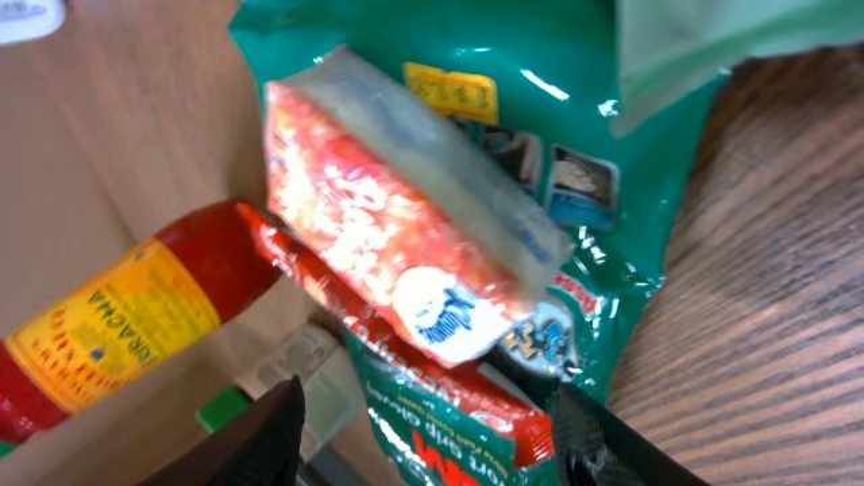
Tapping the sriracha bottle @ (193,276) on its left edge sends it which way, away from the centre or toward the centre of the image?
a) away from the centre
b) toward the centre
b
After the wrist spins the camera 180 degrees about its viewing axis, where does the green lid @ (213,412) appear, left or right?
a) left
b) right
b
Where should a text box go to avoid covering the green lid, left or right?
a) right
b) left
a
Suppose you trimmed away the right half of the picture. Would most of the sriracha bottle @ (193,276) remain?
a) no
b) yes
b
